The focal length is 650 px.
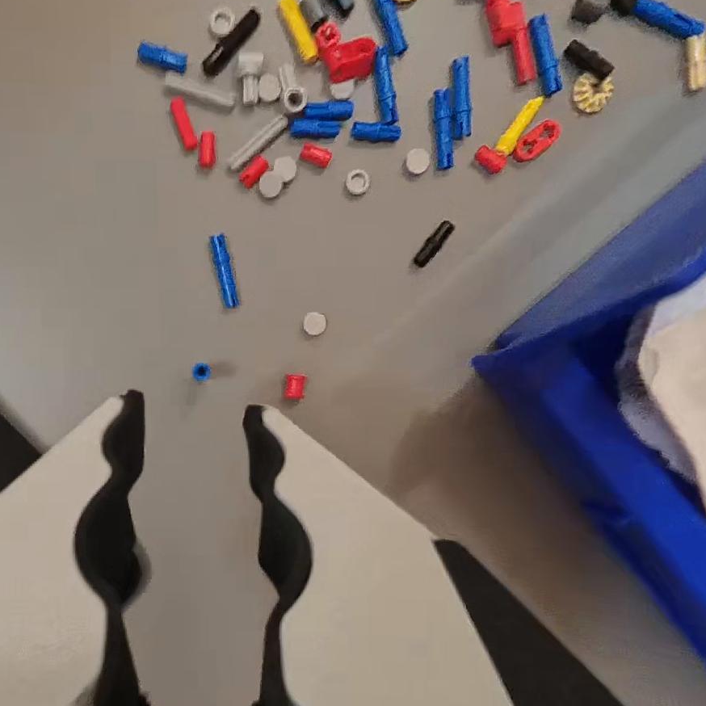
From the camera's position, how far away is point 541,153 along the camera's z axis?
25.8 centimetres

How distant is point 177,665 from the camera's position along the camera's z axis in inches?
8.61

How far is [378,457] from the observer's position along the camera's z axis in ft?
0.791

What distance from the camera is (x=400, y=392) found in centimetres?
24.4

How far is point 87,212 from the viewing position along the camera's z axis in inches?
8.59

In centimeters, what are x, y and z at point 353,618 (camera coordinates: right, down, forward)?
(0.0, 3.4, 7.9)

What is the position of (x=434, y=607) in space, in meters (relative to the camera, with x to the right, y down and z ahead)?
(0.010, 0.033, 0.083)

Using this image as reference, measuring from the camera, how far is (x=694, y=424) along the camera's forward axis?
202 mm

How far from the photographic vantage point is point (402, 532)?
0.097m

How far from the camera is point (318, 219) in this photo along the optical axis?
238 mm

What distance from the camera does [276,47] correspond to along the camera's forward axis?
0.236m
